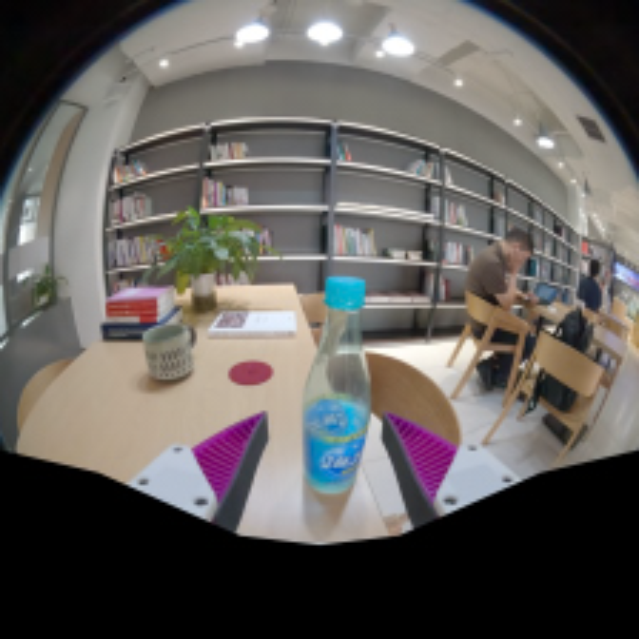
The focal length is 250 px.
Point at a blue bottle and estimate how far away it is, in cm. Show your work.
Position in the image: (338, 383)
Edge pixels: (306, 385), (369, 385)
Apparent size = 369 − 306 = 63 px
Physical size ≈ 5.1 cm
Distance = focal length × physical size / apparent size = 250 × 5.1 / 63 = 20.2 cm
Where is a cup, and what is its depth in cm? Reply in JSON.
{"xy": [166, 349], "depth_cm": 38.2}
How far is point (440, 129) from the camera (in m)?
1.95
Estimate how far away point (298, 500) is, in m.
0.22
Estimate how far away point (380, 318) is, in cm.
260.7
